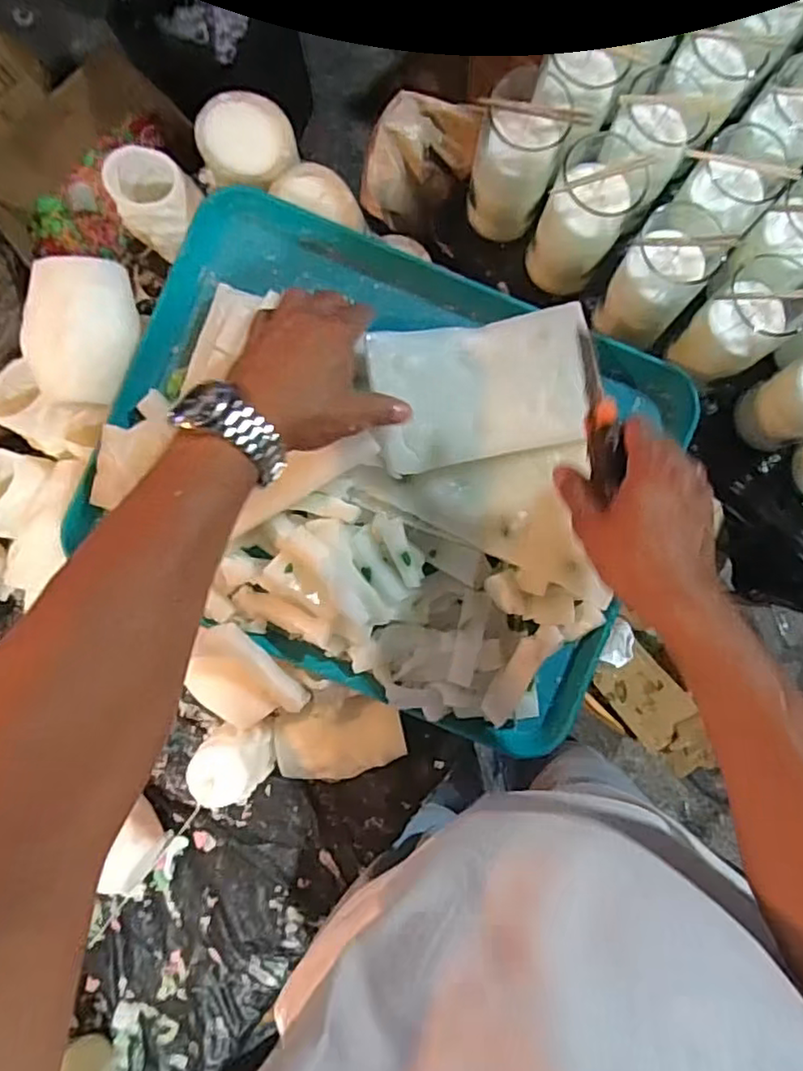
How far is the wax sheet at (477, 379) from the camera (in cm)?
51.1
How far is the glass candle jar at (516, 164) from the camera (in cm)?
57.0
